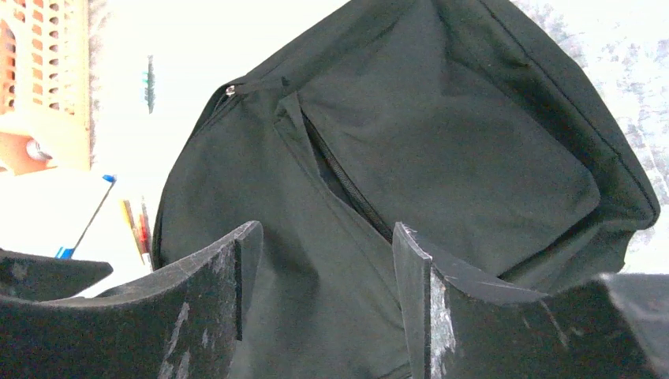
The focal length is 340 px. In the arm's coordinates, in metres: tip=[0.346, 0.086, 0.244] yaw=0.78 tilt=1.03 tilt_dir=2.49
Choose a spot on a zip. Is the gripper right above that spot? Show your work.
Zip: pixel (363, 207)
Going straight down, the gripper lands at: (379, 235)
Offset right in the image ≈ -0.011 m
Offset up in the image ≈ 0.024 m
Image right, in the arm's axes = (cos(yaw), sin(yaw)) = (cos(0.78), sin(0.78)) = (0.711, 0.703)
Image up, in the arm's axes = (-sin(yaw), cos(yaw)) = (-0.703, 0.711)
Move = offset right * image right + offset up * image up = -0.011 * (0.711, 0.703) + 0.024 * (-0.703, 0.711) = (-0.025, 0.009) m
Target = tip + move = (0.346, 0.086) + (-0.025, 0.009) = (0.321, 0.095) m
Distance to move = sqrt((-0.025)^2 + 0.009^2) = 0.027 m
Lined up (within 0.02 m)? 0.027 >= 0.02, so no
